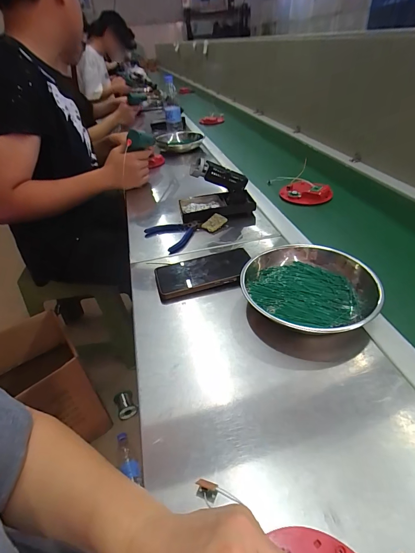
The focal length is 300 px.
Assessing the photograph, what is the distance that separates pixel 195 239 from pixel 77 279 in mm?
528

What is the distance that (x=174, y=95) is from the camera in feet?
4.772

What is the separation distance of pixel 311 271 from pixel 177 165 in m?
0.812

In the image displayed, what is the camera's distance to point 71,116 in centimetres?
86.1

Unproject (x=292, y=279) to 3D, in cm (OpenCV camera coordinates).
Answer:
(13.1, 0.4, 46.9)

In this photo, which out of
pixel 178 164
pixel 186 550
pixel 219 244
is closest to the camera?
pixel 186 550

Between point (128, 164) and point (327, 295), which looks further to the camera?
point (128, 164)

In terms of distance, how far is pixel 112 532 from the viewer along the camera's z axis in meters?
0.214

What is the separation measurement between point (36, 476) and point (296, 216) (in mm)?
679

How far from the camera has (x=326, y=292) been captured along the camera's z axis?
45.0cm

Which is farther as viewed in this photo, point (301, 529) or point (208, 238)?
point (208, 238)

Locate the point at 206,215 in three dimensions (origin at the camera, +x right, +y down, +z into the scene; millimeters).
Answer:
(-3, -136, 670)

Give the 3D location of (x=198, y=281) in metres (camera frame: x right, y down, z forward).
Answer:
(-0.015, 0.009, 0.498)

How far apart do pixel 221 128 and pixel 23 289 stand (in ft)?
3.829

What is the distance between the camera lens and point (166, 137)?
125.2 cm

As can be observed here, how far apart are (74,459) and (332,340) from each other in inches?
12.93

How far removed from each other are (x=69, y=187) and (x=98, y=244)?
7.54 inches

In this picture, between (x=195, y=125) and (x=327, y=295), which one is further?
(x=195, y=125)

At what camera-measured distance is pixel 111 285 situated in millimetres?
987

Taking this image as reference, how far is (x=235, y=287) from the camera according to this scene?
490 millimetres

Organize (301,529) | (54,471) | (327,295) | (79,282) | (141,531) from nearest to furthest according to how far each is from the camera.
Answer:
(141,531)
(301,529)
(54,471)
(327,295)
(79,282)

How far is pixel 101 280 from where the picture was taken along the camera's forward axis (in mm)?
984

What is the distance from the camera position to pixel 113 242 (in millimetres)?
947
